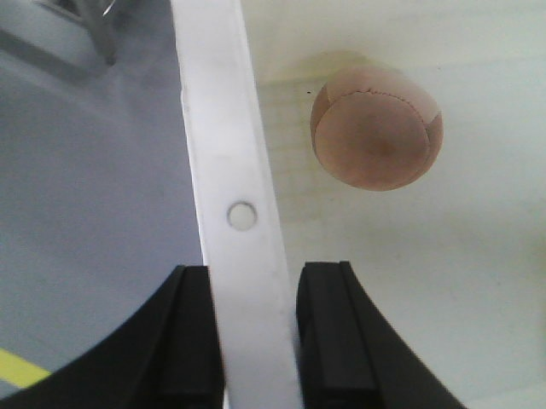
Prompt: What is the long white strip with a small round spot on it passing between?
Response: The two black gripper fingers

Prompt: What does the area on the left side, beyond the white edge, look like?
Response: It is a blurry grey surface, probably a floor, with a bit of yellow at the lower left.

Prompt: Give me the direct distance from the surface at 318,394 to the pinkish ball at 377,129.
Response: Looks like 21.7 centimeters.

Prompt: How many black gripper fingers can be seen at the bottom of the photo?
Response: Two

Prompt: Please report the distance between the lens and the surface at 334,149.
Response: It's roughly 27.8 centimeters from the lens.

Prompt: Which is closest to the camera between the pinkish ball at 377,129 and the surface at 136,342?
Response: That would be the surface at 136,342.

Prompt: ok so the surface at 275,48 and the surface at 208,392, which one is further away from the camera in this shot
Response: It would be the surface at 275,48.

